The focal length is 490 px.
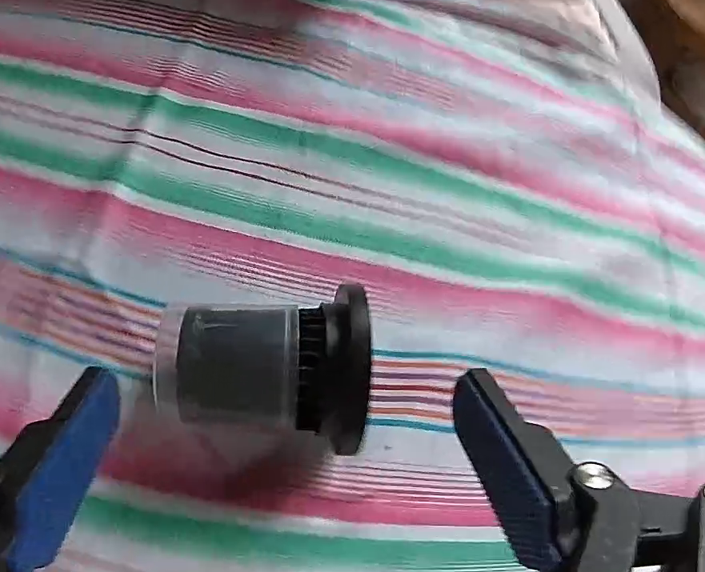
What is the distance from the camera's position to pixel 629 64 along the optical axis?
0.40 m

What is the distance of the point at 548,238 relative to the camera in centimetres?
25.1

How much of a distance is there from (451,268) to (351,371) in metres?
0.10

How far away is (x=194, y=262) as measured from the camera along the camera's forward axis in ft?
0.62

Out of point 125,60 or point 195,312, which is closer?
point 195,312

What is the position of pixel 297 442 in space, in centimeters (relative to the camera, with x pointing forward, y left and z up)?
(17.3, 1.9, -5.7)

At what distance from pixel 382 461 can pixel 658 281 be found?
21.3cm

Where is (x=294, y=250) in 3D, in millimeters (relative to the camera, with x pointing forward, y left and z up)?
(206, 24, 15)

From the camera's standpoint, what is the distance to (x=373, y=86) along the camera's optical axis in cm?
26.0

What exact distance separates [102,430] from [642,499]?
11.6cm

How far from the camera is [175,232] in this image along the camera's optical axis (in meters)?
0.19

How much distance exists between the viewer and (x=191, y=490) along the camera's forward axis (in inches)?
6.08

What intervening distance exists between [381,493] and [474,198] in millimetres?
150

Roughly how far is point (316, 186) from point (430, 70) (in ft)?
0.41

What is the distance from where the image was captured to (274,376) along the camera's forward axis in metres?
0.14

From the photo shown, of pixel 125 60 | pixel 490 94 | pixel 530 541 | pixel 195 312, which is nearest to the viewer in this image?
pixel 530 541

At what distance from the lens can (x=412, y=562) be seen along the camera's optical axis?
165 mm

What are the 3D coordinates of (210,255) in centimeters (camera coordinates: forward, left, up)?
(19.3, 5.7, 1.2)

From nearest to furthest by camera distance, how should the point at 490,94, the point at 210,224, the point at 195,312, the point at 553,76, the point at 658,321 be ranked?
1. the point at 195,312
2. the point at 210,224
3. the point at 658,321
4. the point at 490,94
5. the point at 553,76

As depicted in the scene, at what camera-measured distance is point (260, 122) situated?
0.23 metres

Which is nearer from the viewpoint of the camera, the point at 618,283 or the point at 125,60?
the point at 125,60

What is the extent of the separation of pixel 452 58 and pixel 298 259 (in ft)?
0.62

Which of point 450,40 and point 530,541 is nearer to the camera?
point 530,541
